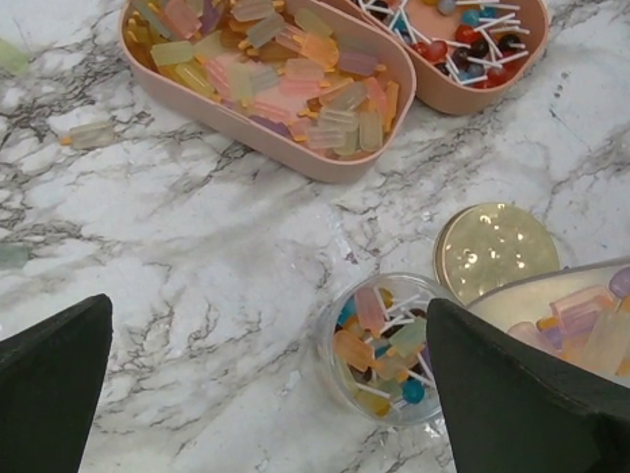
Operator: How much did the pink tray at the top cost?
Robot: Can't tell from the photo.
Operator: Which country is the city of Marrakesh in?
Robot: Marrakesh is in Morocco.
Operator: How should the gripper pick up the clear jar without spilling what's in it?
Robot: Grip it gently around its sides and keep it upright while lifting slowly.
Operator: What's the camera depth reading for the point at (287,160)? (in centimeters) Spell it out.
Robot: Thirty-five centimetres.
Operator: Depth to the gold lid at (494,249), please. (in centimeters) Spell it out.
Robot: Thirty-six centimetres.
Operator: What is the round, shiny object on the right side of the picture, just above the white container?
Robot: A gold lid.
